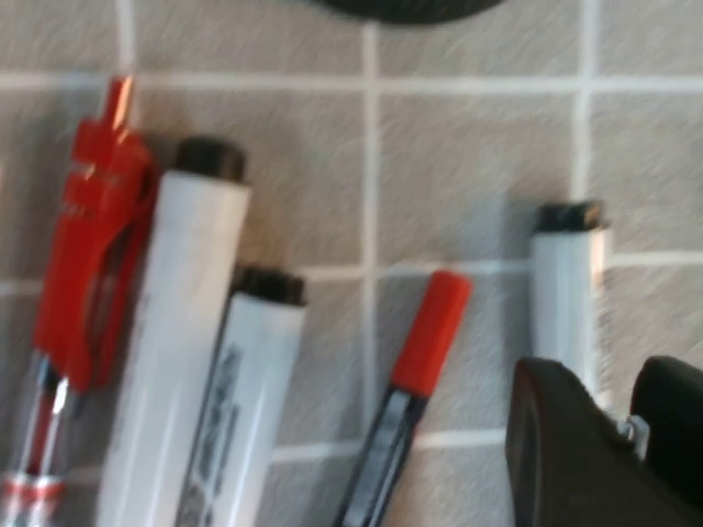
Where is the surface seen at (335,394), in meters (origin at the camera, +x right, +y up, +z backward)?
(-0.002, -0.027, -0.147)

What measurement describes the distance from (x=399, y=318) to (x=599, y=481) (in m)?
0.077

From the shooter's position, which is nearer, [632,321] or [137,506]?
[137,506]

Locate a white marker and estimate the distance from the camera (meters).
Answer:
[567, 296], 0.140 meters

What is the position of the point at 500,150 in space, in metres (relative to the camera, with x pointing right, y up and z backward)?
(0.034, 0.027, -0.146)

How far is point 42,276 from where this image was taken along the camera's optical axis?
0.439 ft

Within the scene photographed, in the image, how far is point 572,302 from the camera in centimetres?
14.0

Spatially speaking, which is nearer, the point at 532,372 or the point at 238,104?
the point at 532,372

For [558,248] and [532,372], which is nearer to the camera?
[532,372]

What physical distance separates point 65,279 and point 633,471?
0.333 ft

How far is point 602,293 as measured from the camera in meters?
0.140

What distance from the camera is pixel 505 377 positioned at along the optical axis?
15.3cm

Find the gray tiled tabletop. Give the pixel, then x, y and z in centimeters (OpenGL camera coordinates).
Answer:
(472, 164), at (2.8, 2.4, -14.5)

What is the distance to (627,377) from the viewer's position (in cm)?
15.8

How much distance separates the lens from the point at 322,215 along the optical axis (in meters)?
0.141

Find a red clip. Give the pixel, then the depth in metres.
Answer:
(93, 242), 0.126 metres

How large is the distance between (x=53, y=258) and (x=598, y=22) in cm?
12.3

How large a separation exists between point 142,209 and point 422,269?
0.060 m

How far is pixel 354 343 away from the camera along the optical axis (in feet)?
0.479

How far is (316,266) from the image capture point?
0.143m
